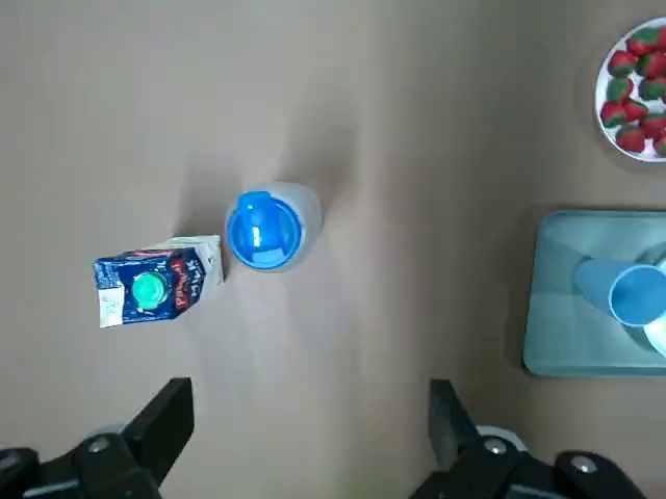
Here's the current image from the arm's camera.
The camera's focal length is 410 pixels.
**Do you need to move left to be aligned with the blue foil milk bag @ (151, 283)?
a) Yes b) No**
a) Yes

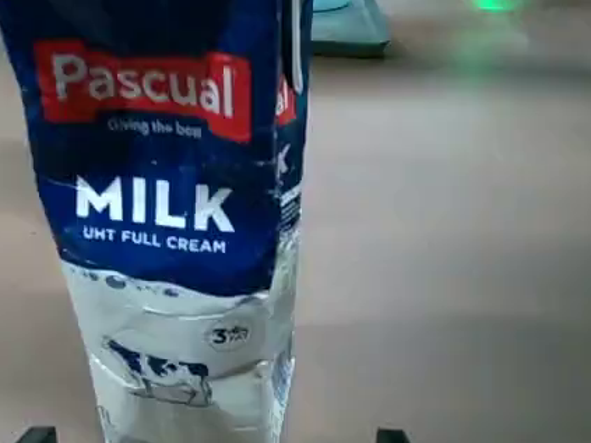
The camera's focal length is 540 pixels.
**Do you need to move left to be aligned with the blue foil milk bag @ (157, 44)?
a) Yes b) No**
a) Yes

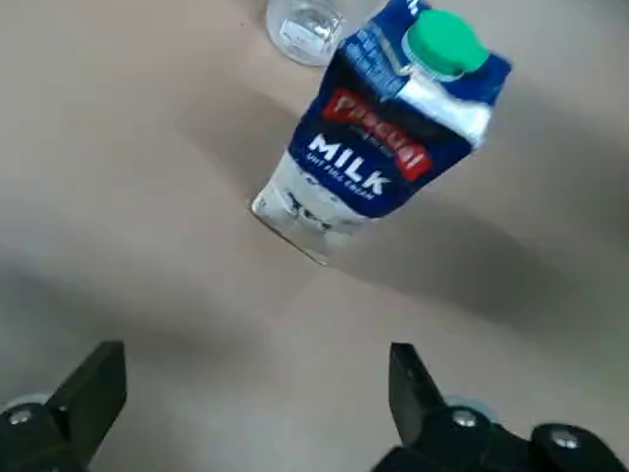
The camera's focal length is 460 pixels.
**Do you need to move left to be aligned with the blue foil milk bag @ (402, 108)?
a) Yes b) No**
b) No

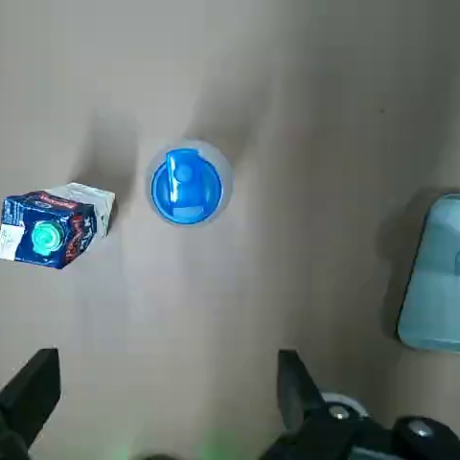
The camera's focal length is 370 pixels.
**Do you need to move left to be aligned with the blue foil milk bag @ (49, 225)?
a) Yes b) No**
a) Yes

